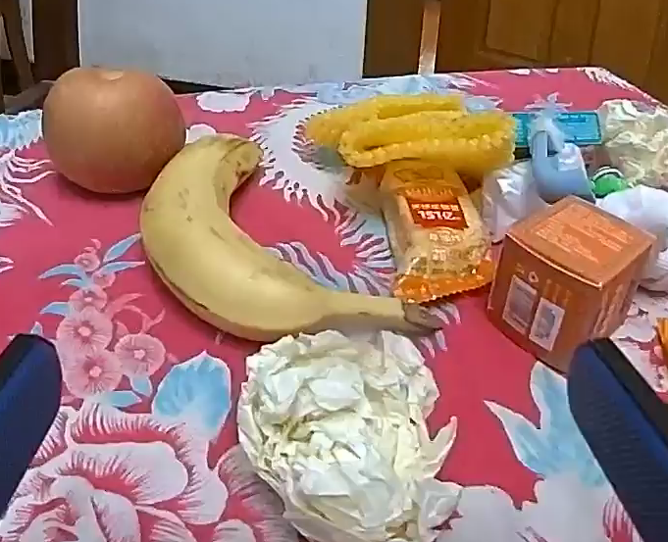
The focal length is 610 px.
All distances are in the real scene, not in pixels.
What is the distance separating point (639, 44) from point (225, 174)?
150.8 centimetres

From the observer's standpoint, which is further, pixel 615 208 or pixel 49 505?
pixel 615 208

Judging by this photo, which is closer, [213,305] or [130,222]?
[213,305]

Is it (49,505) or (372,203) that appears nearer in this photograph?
(49,505)

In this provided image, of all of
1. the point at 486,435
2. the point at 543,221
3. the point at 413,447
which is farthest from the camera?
the point at 543,221

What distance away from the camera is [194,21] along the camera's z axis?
4.684 feet

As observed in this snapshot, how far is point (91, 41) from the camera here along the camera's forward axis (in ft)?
5.062

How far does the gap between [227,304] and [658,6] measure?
1555 mm

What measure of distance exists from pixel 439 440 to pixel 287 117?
0.935 feet

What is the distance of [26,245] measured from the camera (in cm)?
26.6

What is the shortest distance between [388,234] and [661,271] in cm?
13.0

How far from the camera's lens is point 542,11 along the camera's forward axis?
1491 mm

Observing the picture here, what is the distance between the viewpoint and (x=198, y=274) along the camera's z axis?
221mm

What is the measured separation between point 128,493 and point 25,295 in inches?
4.41

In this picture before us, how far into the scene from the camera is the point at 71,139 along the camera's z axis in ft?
0.885

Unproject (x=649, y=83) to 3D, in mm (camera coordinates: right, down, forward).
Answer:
(867, -475, 1420)

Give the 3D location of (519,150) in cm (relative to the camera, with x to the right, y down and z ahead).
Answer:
(9.7, -6.1, 30.0)

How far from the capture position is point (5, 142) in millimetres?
343

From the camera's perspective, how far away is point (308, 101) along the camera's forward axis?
41.6 cm

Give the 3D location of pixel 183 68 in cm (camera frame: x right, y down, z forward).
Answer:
(-40.6, -53.9, 152.1)

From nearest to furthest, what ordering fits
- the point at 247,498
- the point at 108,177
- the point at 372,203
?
the point at 247,498 → the point at 108,177 → the point at 372,203

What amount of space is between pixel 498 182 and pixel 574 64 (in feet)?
4.845

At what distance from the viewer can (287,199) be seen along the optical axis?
311 millimetres
